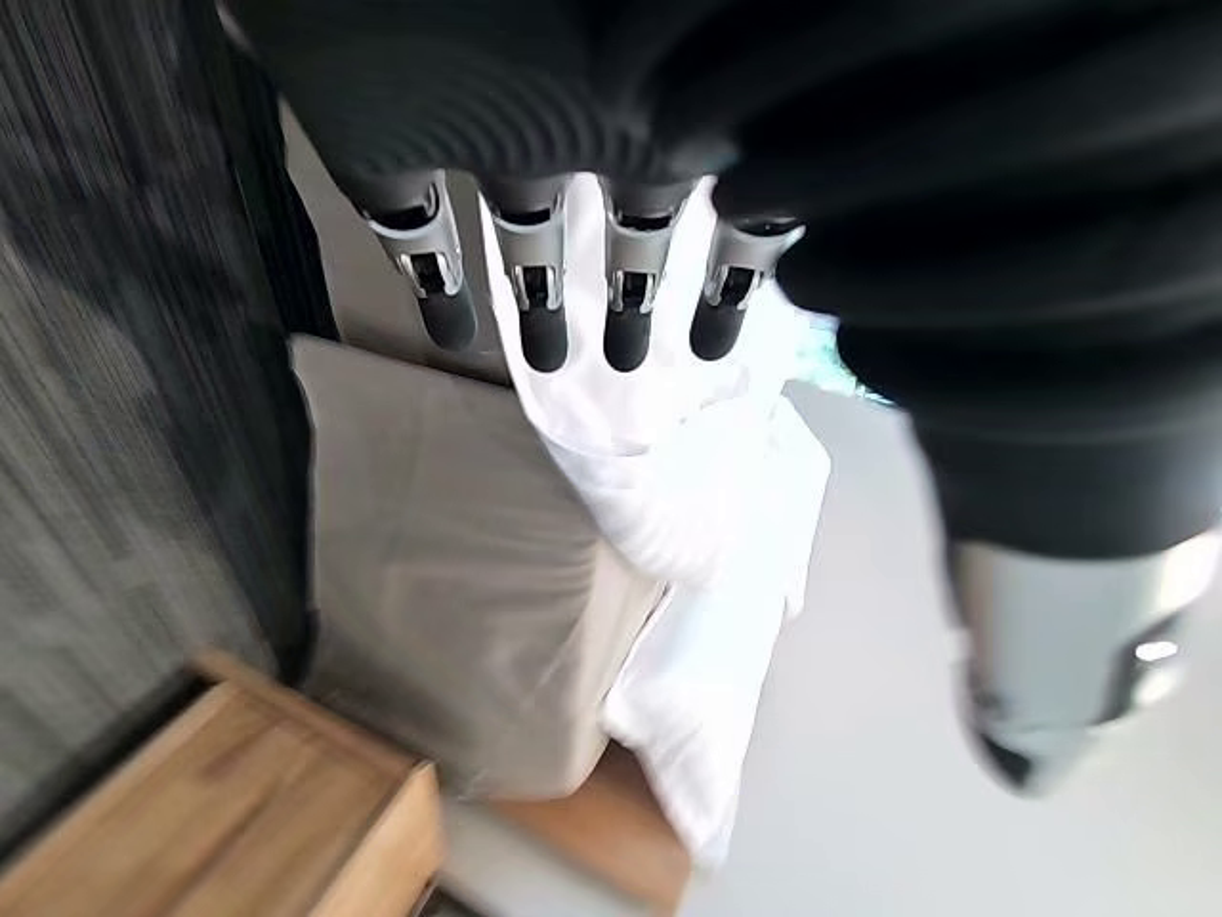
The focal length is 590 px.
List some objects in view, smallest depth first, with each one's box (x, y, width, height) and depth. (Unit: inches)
dark grey curtain: [0, 0, 334, 842]; 25.5 in
beige upholstered cushion: [294, 338, 367, 459]; 28.6 in
wooden nightstand: [0, 653, 443, 264]; 28.9 in
white pillow: [601, 401, 230, 466]; 37.6 in

